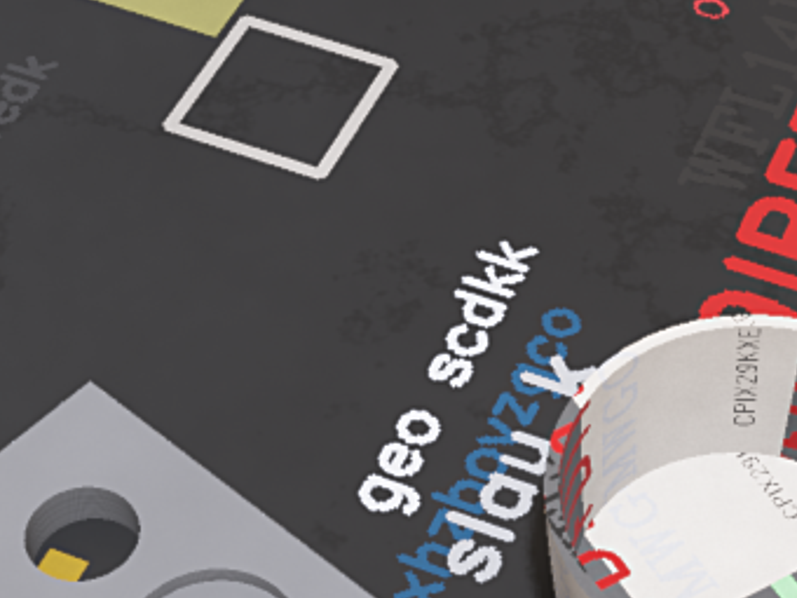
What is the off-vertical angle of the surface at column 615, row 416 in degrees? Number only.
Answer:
6
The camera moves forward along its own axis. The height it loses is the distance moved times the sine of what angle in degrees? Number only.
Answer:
49
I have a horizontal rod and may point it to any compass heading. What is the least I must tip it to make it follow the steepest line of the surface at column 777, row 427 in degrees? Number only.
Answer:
83
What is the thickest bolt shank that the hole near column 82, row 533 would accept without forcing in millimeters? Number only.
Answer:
25
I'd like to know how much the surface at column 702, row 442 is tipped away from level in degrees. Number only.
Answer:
82
